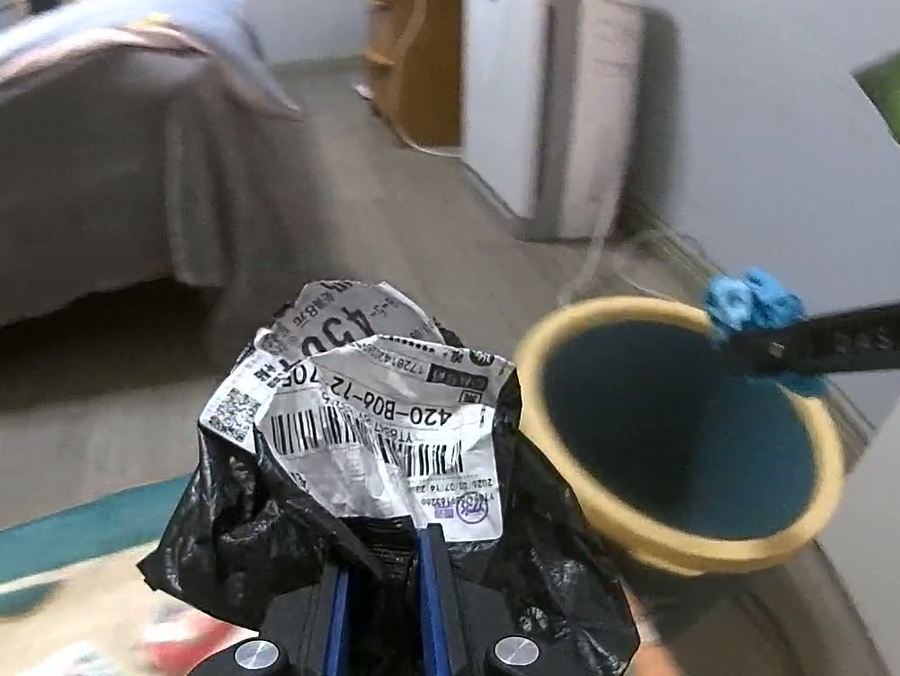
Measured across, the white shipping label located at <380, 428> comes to 56 mm.
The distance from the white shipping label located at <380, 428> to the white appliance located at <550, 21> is 960 mm.
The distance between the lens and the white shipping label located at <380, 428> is 135 mm.
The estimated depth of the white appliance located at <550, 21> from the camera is 756 mm.
